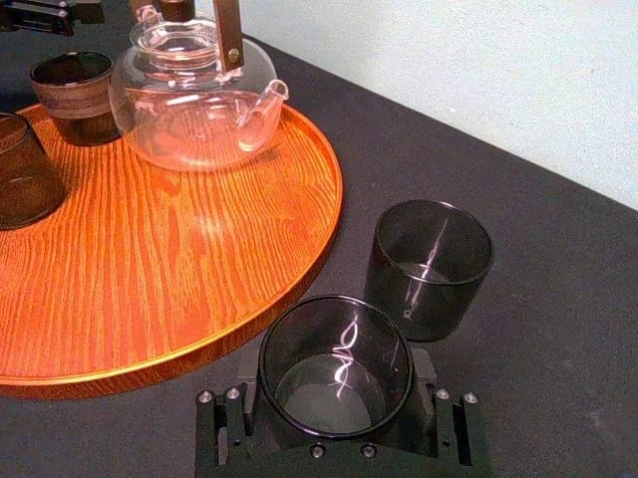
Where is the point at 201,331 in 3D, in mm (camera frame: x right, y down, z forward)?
(-72, 52, 236)

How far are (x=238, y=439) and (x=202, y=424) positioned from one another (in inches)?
0.57

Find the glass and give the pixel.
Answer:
(336, 367)

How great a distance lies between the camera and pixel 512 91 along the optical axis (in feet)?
1.185

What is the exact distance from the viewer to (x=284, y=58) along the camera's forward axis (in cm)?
52.1

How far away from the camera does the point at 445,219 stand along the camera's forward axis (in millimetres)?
250

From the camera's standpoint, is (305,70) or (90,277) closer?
(90,277)

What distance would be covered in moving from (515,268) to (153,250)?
0.857 ft

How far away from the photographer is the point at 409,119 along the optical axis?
0.420m

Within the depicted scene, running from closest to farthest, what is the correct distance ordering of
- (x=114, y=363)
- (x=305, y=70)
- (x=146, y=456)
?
(x=146, y=456) → (x=114, y=363) → (x=305, y=70)

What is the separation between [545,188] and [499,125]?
0.275ft

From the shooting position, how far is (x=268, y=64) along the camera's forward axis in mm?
333

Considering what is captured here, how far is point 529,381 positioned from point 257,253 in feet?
0.621

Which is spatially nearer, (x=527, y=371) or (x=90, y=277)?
(x=527, y=371)

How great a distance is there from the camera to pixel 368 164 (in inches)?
14.28

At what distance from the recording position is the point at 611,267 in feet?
0.936

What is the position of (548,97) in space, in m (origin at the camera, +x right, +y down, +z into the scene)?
(0.201, -0.131, 0.343)

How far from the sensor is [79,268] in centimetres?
26.6
